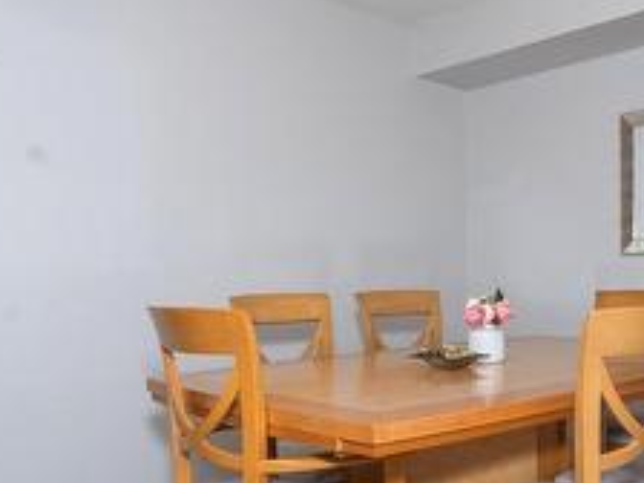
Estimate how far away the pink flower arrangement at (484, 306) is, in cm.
229.5
